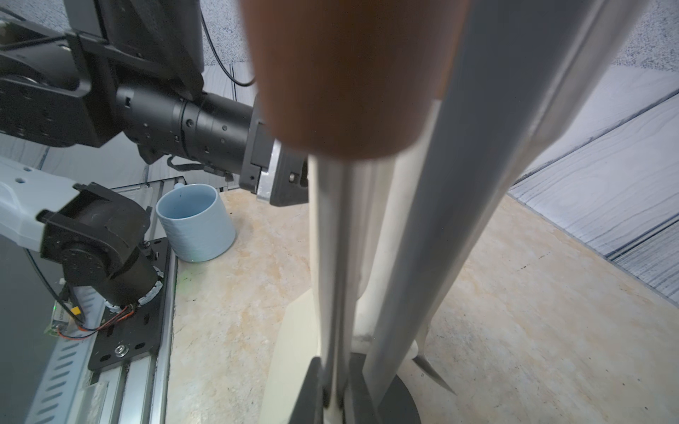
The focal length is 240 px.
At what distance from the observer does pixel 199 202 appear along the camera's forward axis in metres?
0.409

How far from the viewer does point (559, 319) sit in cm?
33.7

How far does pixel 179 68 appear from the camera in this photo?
16.5cm

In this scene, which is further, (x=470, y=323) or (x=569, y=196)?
(x=569, y=196)

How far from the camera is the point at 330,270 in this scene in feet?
0.209

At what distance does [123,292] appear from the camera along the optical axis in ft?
0.998

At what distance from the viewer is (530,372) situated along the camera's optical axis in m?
0.289

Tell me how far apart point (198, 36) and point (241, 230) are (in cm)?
32.4

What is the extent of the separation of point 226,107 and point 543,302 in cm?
47.3

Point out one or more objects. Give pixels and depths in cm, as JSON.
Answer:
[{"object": "thin upright shaft", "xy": [331, 279], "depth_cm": 6.5}]

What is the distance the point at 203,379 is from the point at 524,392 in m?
0.375

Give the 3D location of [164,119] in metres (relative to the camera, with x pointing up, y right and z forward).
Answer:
(0.075, -0.129, 0.180)

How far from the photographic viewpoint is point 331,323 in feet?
0.236

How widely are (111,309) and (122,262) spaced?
0.345 ft

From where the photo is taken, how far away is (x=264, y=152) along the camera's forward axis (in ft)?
0.540

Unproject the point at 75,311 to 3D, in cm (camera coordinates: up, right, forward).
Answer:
(-10.7, -35.1, 32.0)

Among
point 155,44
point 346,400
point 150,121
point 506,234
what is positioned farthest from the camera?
point 506,234

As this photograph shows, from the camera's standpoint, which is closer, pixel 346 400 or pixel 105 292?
pixel 346 400
